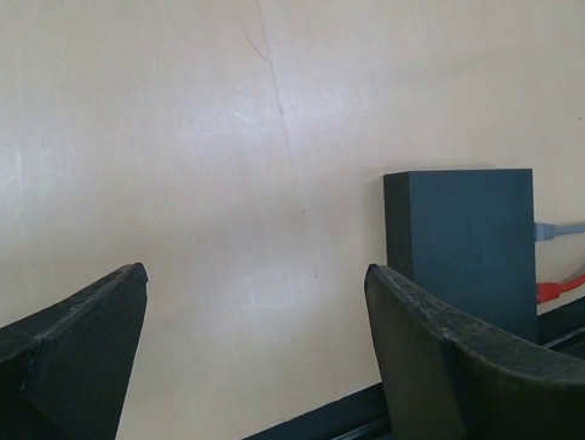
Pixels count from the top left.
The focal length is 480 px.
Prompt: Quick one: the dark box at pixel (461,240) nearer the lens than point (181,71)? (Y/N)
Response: N.

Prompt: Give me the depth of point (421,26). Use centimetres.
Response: 30.7 cm.

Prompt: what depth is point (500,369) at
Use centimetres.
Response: 6.9 cm.

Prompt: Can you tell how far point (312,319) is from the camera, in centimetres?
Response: 27.8 cm.

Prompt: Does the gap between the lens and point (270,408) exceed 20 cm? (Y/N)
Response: Y.

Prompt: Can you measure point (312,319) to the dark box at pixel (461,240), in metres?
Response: 0.101 m.

